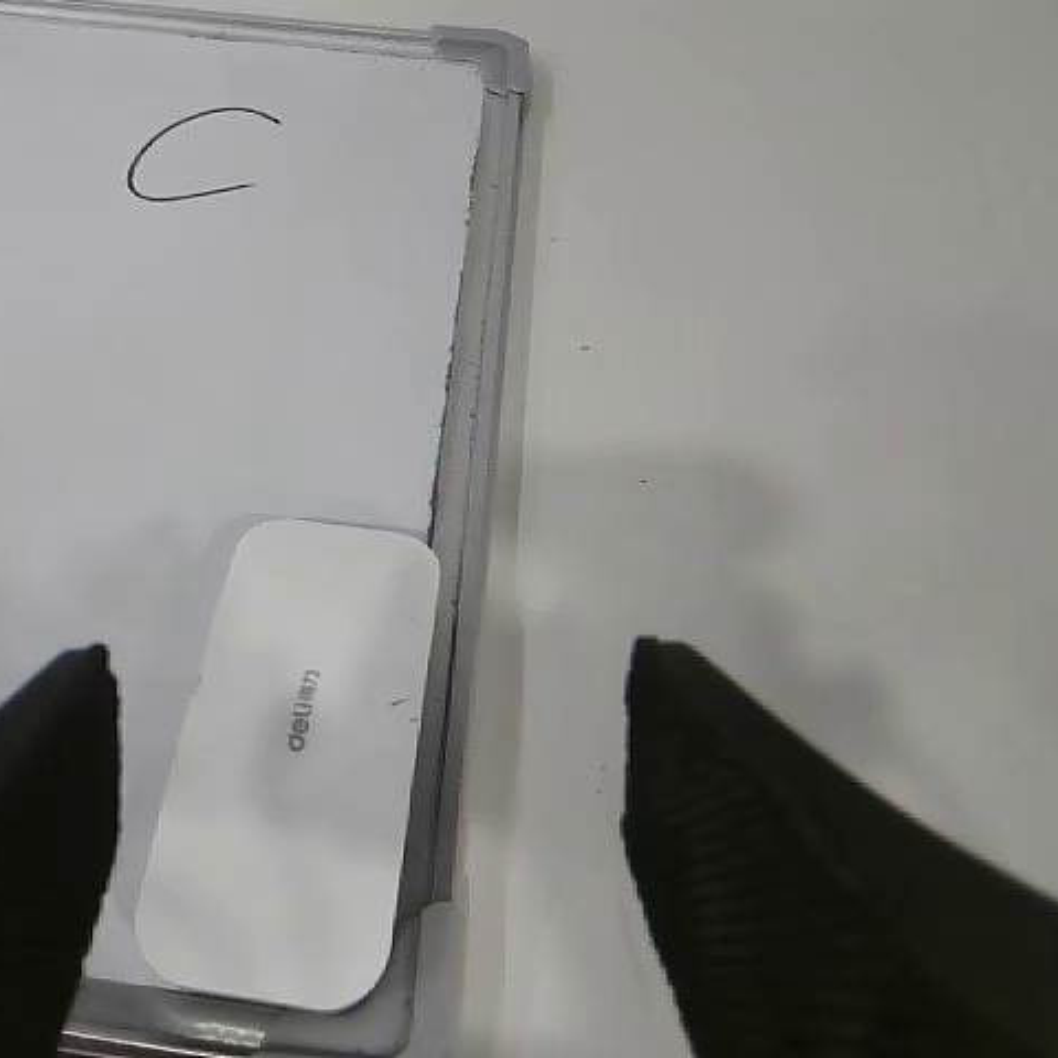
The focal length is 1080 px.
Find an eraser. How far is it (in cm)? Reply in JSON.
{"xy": [294, 761], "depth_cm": 28.2}
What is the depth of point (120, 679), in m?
0.332
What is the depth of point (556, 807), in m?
0.319
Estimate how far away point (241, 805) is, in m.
0.276
